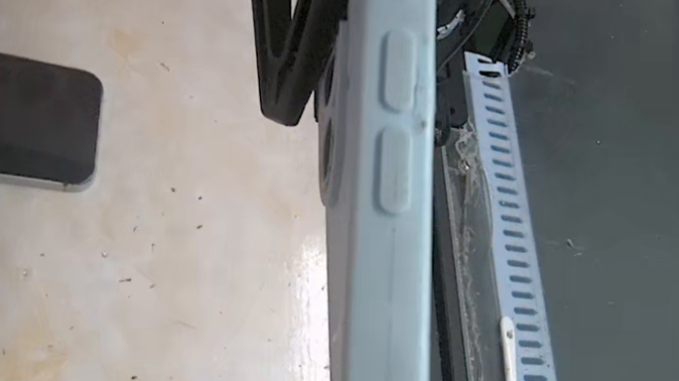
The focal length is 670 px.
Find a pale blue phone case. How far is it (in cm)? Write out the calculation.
Pixel: (381, 314)
Opposite edges: (330, 346), (430, 347)
Size in the image = √((430 − 330)² + (347 − 346)²) = 100 px
Physical size ≈ 1.2 cm
Distance = focal length × physical size ÷ size in the image = 670 × 1.2 ÷ 100 = 8.0 cm
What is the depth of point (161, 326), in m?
0.36
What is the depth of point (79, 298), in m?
0.35
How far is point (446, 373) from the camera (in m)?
0.42
